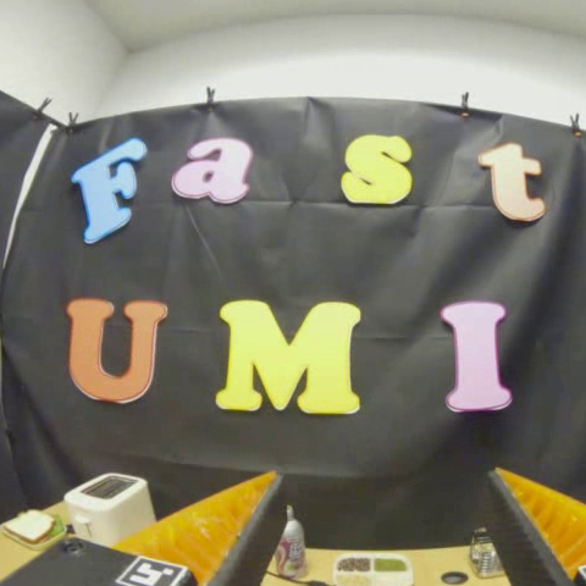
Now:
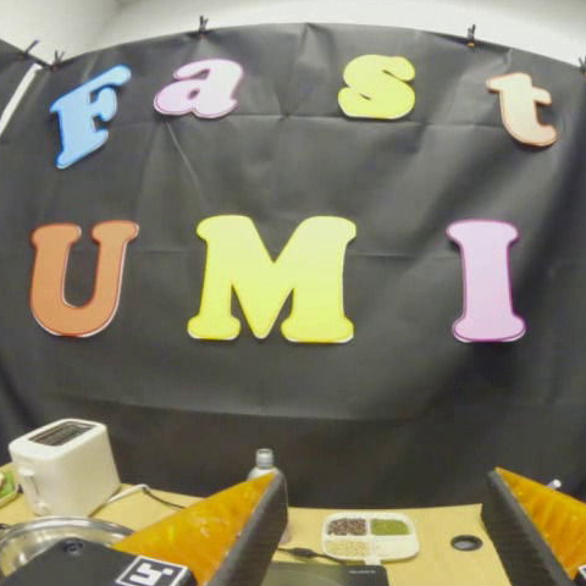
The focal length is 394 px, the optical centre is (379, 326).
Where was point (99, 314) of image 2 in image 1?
[135, 383]
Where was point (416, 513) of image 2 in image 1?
[413, 553]
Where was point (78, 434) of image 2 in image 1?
[123, 488]
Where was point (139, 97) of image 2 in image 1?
[157, 174]
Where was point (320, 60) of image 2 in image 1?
[323, 140]
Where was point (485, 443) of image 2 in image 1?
[476, 496]
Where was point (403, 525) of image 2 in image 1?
[401, 563]
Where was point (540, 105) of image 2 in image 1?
[530, 177]
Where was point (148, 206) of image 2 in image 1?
[174, 288]
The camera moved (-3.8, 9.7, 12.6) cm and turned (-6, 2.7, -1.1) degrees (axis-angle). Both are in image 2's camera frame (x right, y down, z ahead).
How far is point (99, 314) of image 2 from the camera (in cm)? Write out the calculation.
In image 1: (135, 383)
Lens distortion: too large to triangulate
Depth by eye ≈ 72.7 cm
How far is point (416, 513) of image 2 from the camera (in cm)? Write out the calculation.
In image 1: (413, 553)
Lens distortion: too large to triangulate
Depth by eye ≈ 67.5 cm
